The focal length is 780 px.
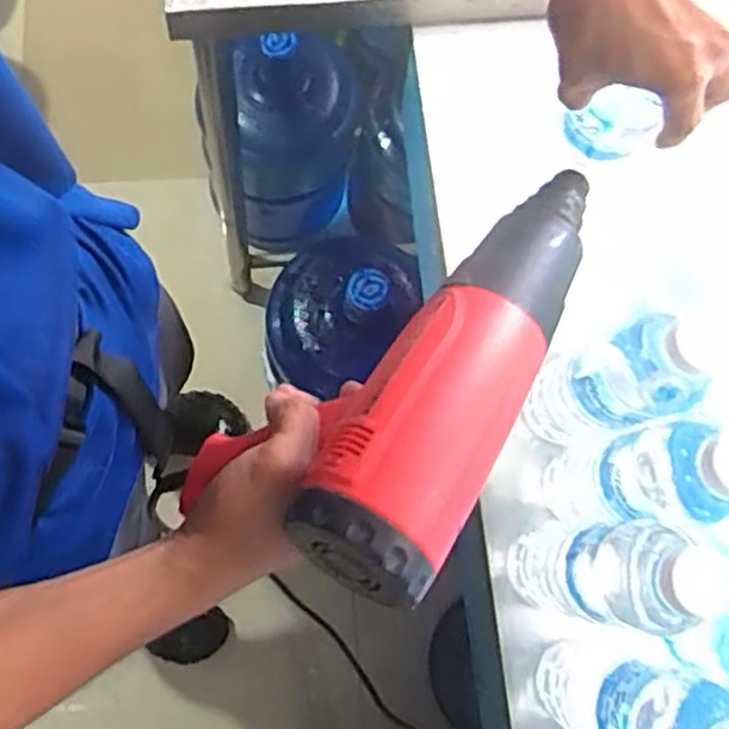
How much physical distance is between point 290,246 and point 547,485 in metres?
0.951

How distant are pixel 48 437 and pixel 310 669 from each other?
1.114 meters

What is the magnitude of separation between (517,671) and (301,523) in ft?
1.007

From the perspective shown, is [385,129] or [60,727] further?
[60,727]

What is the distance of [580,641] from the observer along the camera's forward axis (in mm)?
568

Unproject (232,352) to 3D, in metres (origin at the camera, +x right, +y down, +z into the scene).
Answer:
(-0.249, -0.023, 1.446)

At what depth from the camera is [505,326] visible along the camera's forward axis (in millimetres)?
392

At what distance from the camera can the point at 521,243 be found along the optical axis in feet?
1.376

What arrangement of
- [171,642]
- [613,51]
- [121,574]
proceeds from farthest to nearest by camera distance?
[171,642] → [613,51] → [121,574]

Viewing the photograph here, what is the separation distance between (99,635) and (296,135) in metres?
0.903

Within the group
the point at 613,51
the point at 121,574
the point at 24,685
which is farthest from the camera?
the point at 613,51

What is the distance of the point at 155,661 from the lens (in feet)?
4.486

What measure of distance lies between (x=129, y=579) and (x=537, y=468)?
33.2 cm

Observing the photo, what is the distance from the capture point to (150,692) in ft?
4.509

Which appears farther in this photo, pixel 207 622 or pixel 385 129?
pixel 207 622

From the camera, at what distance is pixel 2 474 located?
365mm

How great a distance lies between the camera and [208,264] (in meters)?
1.426

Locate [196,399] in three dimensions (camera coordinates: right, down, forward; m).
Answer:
(-0.307, 0.062, 1.402)

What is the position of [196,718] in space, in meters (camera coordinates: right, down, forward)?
(-0.294, 0.613, 1.367)

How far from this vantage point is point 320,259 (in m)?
1.136

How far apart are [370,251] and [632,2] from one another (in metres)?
0.740

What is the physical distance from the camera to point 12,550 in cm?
38.4

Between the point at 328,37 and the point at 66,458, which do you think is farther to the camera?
the point at 328,37
